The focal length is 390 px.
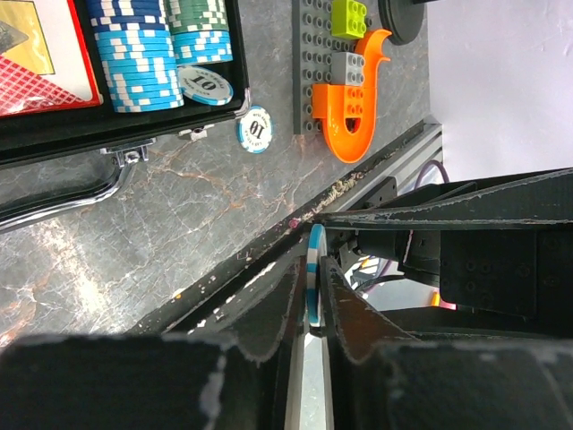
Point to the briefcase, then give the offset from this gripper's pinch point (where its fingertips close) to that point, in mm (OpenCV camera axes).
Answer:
(40, 135), offset (-122, -55, 37)

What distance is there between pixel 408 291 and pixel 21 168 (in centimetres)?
56.1

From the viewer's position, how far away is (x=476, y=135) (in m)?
0.618

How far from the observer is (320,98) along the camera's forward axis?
0.373 m

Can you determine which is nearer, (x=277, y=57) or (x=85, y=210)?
(x=85, y=210)

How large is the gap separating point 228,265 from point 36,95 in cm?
19.8

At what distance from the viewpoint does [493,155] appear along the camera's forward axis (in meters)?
0.613

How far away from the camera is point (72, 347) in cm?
3.5

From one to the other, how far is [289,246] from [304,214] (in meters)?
0.042

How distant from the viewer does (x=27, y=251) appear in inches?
8.93

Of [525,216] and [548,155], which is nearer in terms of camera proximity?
[525,216]

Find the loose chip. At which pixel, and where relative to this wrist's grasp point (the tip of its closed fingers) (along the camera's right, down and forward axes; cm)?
[254,128], offset (-3.7, -9.3, 18.8)

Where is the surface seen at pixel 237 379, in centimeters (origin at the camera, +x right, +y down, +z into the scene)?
(-0.4, 1.4, 3.3)

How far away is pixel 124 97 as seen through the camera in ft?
0.708

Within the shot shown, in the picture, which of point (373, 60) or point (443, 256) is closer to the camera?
point (443, 256)

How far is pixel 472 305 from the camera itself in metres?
0.173

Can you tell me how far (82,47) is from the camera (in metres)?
0.204

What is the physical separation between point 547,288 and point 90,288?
0.254 meters

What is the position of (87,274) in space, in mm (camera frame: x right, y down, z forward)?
(-125, 37, 253)
